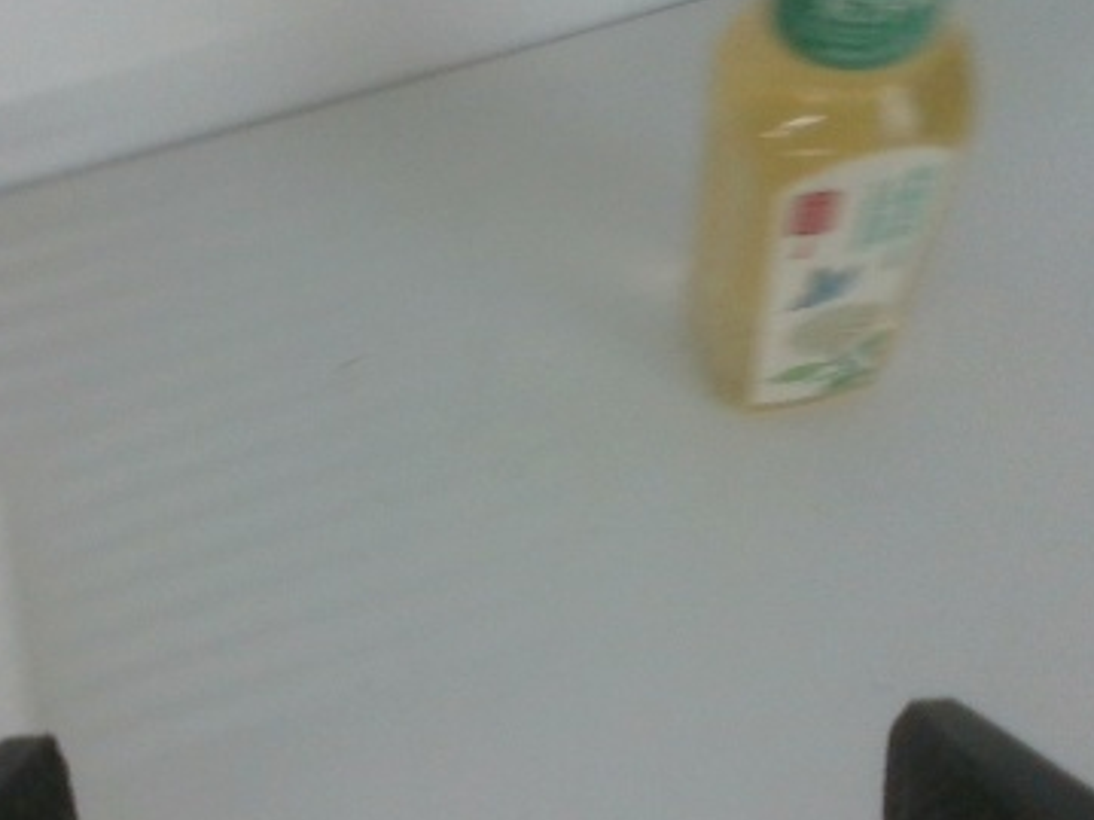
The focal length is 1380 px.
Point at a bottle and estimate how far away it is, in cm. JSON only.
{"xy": [836, 126], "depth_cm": 32.7}
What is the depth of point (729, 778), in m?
0.402
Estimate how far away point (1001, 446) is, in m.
0.440
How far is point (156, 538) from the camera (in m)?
0.468
